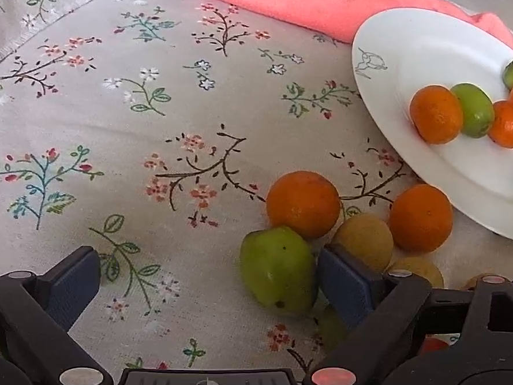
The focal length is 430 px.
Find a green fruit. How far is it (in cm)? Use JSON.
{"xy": [278, 268], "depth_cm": 14.8}
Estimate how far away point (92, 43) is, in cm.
25.5
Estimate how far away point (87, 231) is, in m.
0.18
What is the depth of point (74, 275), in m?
0.12
